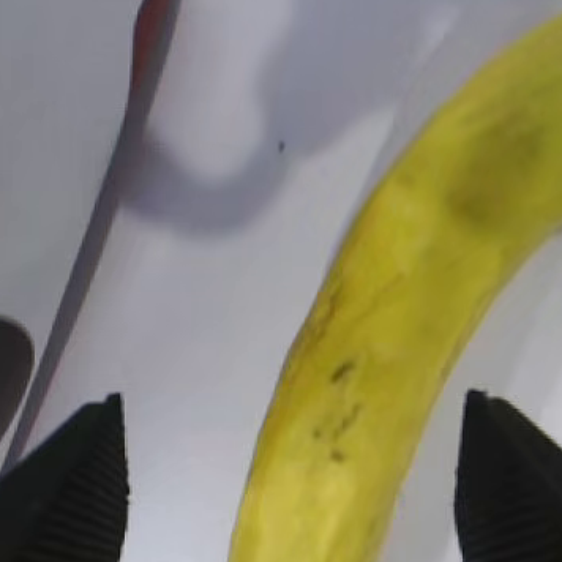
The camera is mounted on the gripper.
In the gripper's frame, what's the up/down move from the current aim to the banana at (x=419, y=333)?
0.6 centimeters up
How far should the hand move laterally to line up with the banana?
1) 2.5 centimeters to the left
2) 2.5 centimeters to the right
2
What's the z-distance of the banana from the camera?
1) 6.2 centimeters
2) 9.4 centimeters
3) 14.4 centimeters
3
